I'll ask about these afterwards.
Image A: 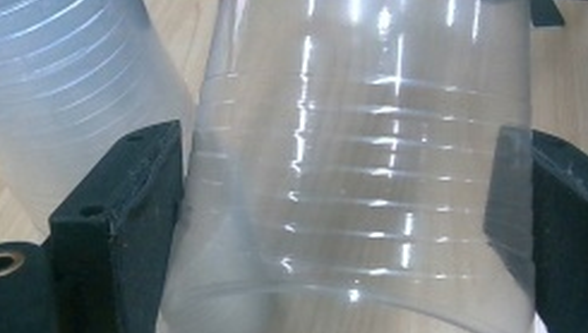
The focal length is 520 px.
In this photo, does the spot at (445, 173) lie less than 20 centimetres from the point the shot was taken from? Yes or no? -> Yes.
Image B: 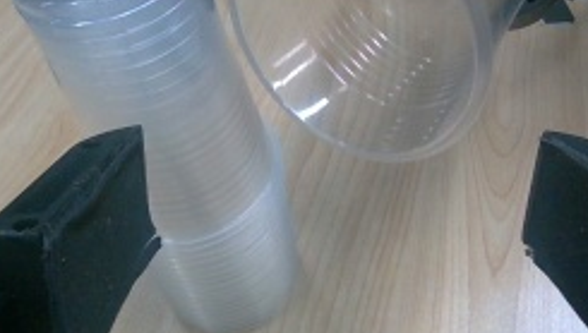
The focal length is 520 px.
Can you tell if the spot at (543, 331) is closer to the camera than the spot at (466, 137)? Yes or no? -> Yes.
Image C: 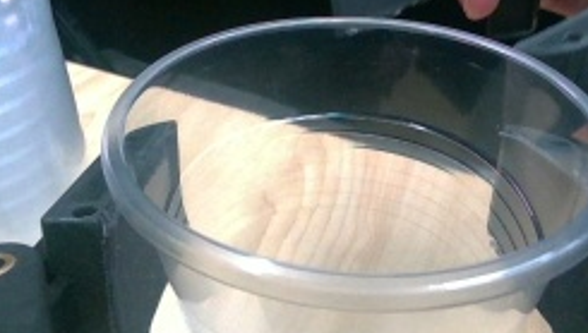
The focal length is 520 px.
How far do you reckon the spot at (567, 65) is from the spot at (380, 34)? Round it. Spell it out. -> Four centimetres.
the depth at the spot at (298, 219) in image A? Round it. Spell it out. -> Eight centimetres.
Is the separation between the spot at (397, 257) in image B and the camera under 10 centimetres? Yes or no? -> No.
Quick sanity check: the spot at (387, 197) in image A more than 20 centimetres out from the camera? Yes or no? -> No.
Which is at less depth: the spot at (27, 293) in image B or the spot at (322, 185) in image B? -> The spot at (27, 293) in image B.
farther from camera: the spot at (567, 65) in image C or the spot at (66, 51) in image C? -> The spot at (66, 51) in image C.
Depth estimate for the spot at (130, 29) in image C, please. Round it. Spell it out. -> One hundred forty-four centimetres.
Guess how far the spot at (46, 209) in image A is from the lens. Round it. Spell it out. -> Fourteen centimetres.
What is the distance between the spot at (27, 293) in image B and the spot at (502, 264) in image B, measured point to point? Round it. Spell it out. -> Twenty-four centimetres.
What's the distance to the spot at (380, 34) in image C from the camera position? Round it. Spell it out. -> Twelve centimetres.
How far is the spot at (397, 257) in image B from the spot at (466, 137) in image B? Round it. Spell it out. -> Nine centimetres.
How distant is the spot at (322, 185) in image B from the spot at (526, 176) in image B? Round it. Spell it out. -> Twelve centimetres.
